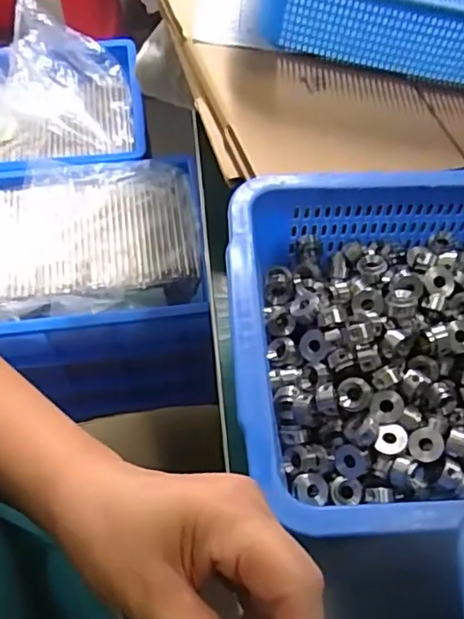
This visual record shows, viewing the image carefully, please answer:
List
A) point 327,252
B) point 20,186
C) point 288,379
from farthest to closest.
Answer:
point 20,186, point 327,252, point 288,379

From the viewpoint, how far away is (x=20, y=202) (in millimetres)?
969

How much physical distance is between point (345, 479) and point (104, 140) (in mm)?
820

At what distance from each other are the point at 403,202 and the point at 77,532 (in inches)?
11.67

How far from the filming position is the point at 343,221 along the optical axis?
0.416 m

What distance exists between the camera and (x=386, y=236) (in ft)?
1.400

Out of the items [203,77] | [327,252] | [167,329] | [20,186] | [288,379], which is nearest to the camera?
[288,379]

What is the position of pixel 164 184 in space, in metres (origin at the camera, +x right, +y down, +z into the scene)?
(-0.105, -0.190, 0.941)

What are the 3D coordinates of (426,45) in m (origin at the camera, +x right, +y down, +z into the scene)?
(0.149, -0.200, 0.474)

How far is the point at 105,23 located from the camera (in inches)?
70.16

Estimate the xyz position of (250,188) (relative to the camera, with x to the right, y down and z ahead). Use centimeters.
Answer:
(1.2, -7.6, 38.8)

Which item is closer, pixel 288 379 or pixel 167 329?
pixel 288 379

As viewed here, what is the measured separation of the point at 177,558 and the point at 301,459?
0.472 feet

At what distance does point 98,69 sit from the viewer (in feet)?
3.567

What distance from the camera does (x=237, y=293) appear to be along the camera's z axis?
0.340 meters

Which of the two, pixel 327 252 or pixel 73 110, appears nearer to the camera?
pixel 327 252

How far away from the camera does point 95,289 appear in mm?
868

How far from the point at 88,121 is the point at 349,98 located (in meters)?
0.633

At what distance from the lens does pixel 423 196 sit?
1.325 ft

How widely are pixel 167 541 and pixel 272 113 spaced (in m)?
0.359

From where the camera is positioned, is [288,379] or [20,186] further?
[20,186]

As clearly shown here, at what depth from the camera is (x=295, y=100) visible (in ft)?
1.592

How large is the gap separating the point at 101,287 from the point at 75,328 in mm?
72
